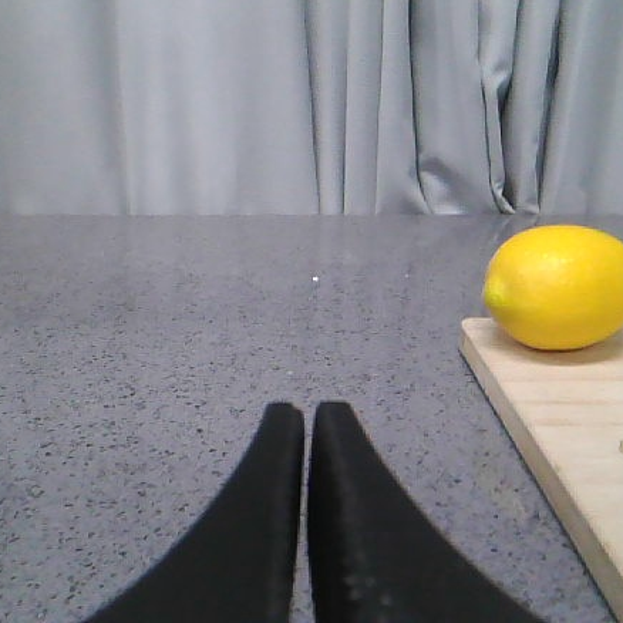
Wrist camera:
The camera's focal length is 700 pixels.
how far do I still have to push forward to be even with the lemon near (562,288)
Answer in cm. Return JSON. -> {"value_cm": 21.7}
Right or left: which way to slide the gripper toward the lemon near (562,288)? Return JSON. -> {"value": "right"}
